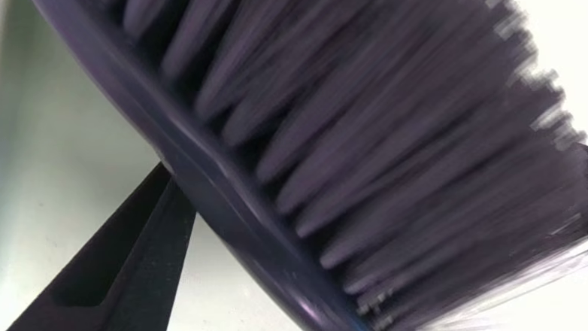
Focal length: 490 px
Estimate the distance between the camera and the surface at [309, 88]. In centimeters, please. 8.5cm or so.
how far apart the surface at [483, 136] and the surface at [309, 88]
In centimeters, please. approx 3.4cm
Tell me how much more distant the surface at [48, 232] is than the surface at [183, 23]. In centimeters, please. Depth difference is 5.8cm.
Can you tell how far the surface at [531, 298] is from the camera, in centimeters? I'd say 15.2cm.
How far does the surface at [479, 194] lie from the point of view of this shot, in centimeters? It's about 9.2cm away.
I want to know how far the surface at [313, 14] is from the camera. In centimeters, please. Somewhere near 7.8cm.
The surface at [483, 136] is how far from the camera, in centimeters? Roughly 8.7cm from the viewpoint.
